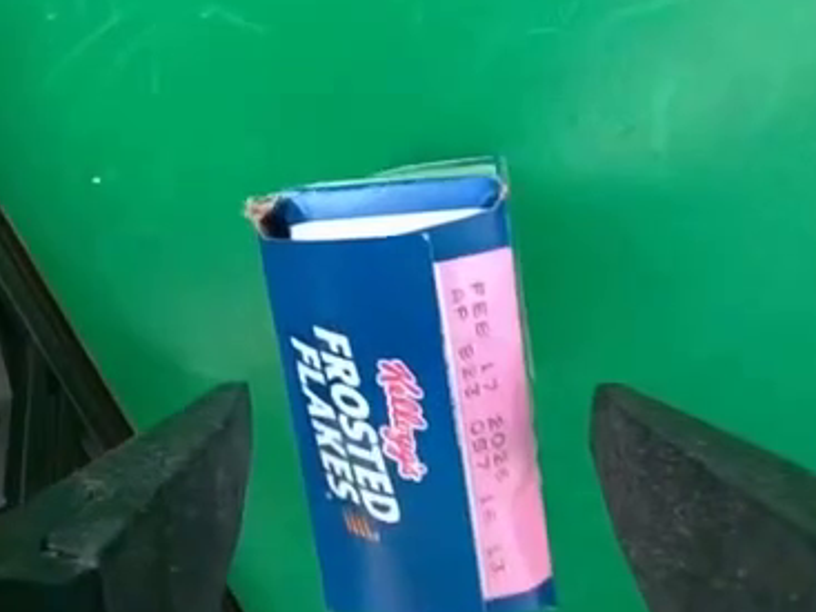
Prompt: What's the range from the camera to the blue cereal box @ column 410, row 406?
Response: It's 0.111m away.

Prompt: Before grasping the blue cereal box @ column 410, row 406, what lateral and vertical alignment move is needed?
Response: Go 0.002m to the left and 0.000m up.

